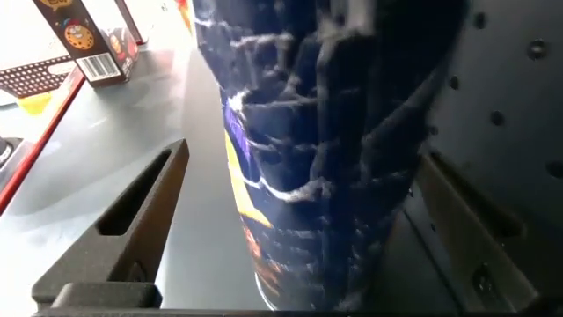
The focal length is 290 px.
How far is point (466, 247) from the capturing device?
0.279ft

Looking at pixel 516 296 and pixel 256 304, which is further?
pixel 256 304

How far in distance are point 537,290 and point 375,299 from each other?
0.106 metres

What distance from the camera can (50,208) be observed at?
225mm

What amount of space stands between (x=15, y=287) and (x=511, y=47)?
292 mm

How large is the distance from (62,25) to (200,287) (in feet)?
0.975

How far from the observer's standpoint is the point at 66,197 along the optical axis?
0.757 ft

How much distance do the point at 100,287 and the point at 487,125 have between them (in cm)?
14.5

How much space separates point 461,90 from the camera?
13.5 cm

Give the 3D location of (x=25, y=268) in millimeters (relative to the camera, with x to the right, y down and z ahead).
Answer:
(-171, 75, 192)

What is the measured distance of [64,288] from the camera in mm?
61

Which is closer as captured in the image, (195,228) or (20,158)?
(195,228)

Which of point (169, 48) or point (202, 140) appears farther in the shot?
point (169, 48)

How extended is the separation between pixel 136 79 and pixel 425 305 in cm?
37.2

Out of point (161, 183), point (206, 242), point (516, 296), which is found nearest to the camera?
point (516, 296)

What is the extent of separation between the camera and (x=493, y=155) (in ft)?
0.387

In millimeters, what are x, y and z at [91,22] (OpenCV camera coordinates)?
(-193, -139, 293)

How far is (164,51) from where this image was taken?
0.399 m

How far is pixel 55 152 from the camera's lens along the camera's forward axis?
27.1cm

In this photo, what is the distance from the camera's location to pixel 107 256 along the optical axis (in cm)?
7.0

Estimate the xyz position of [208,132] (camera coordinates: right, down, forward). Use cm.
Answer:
(-6.8, -2.4, 27.3)

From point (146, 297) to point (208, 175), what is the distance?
0.182 meters

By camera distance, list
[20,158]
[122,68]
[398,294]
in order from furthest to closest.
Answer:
[122,68]
[20,158]
[398,294]
